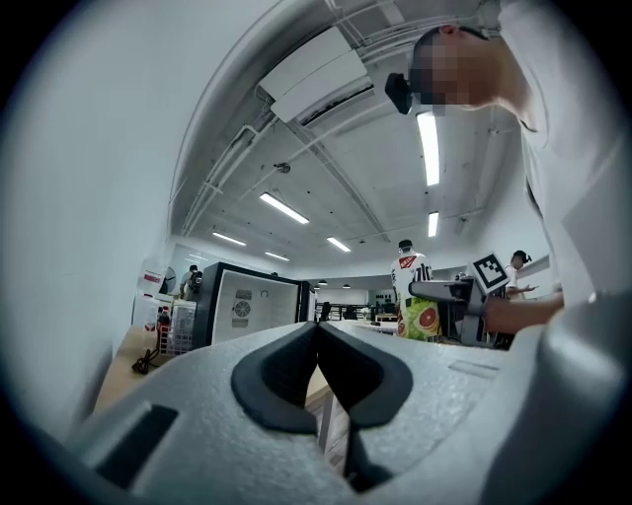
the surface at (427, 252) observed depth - 466.9 cm.
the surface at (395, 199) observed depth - 323.5 cm.
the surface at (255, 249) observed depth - 637.5 cm.
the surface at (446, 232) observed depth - 402.6 cm.
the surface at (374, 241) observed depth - 548.6 cm.
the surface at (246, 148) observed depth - 152.5 cm.
